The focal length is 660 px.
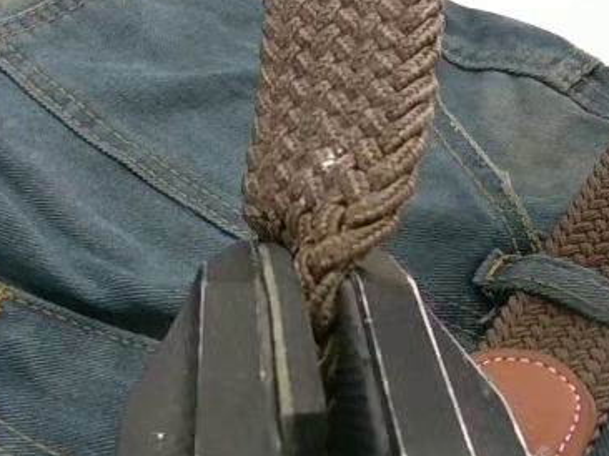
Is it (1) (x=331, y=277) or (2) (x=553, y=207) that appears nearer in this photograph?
(1) (x=331, y=277)

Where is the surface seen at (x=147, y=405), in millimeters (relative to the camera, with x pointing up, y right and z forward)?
(-17, -15, 63)

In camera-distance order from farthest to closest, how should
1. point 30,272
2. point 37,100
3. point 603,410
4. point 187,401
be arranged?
point 37,100
point 30,272
point 603,410
point 187,401

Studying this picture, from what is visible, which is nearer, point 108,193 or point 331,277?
point 331,277

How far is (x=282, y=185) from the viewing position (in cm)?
8.7

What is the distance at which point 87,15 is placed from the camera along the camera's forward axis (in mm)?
254

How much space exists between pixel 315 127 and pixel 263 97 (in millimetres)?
12

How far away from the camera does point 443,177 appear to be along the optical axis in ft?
0.723

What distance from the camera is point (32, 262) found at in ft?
0.599

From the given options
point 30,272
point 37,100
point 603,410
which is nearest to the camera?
point 603,410

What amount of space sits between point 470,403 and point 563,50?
0.241 meters

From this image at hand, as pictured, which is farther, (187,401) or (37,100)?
(37,100)

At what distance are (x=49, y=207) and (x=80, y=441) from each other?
70mm

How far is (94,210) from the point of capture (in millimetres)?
193

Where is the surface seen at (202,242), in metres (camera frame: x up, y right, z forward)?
(-0.004, -0.031, 0.194)

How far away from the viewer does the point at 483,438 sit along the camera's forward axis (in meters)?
0.061

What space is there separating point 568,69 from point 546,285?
0.403 ft

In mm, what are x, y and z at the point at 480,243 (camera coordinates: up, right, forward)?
(-5, 52, 201)

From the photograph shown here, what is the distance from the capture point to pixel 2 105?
212 mm

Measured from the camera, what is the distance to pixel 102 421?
0.161 meters

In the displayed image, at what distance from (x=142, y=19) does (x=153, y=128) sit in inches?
2.47

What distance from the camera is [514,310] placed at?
0.175 meters

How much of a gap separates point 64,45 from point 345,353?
21.1cm
